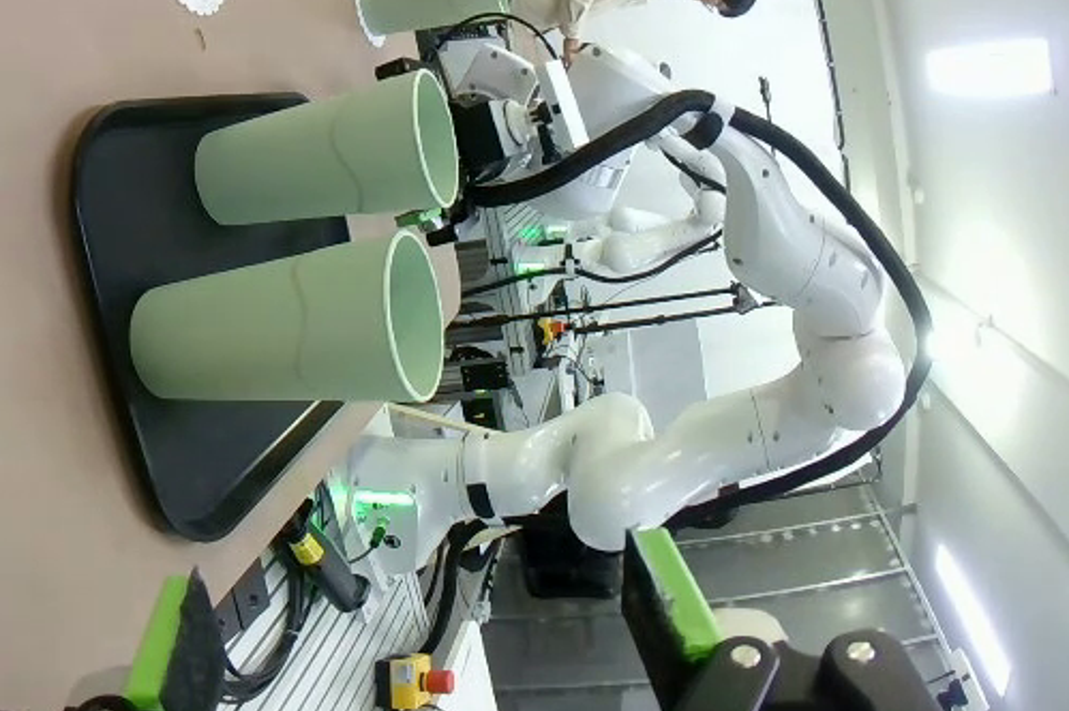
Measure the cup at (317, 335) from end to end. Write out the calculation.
Actual span ≈ 16.7 cm
Edge pixels: (140, 374), (439, 309)
Span in the image = √((439 - 140)² + (374 - 309)²) = 306 px
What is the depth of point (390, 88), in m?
0.428
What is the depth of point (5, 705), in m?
0.269
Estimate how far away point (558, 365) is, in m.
2.627
